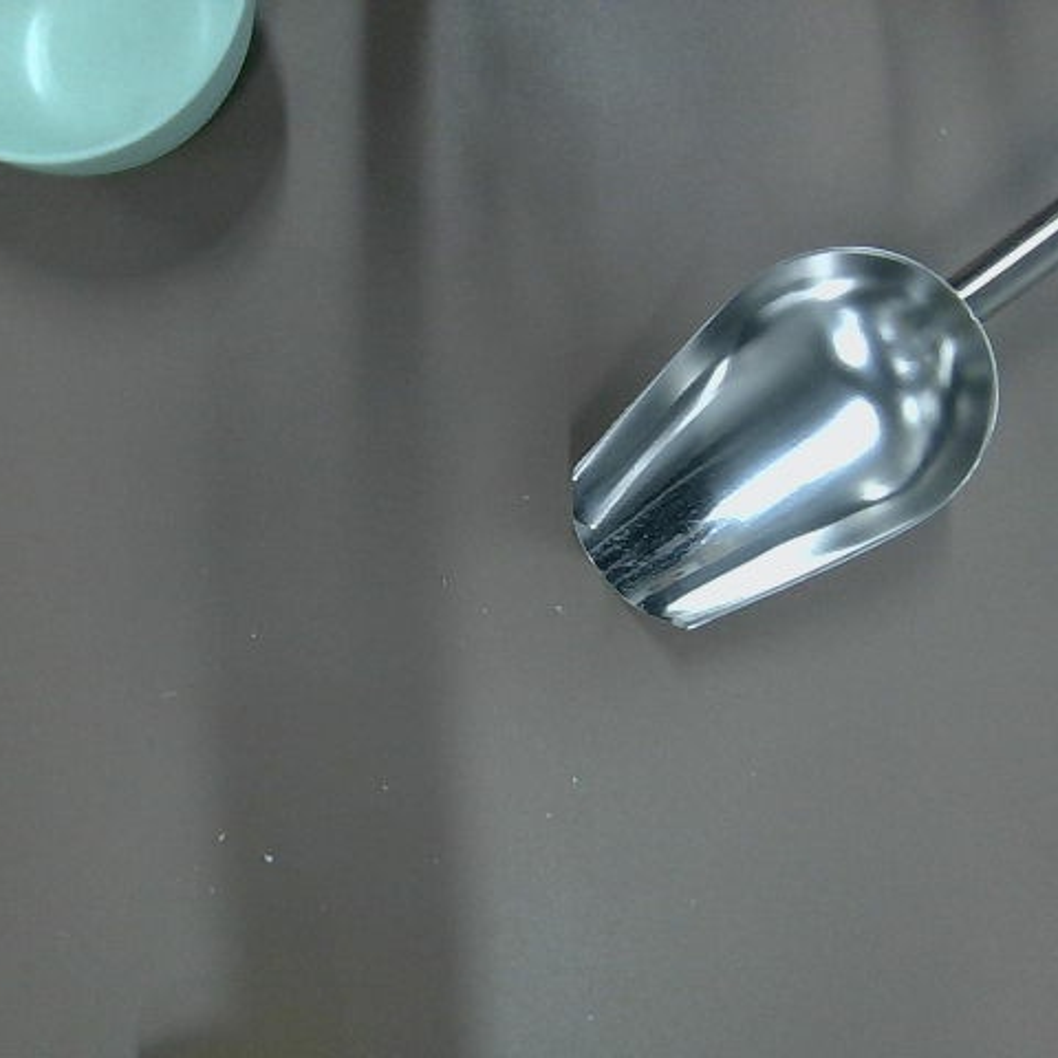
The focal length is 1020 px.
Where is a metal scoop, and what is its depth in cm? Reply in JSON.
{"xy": [825, 413], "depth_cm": 35.1}
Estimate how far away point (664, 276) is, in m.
0.38
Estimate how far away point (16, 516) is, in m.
0.39
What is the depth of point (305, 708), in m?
0.38
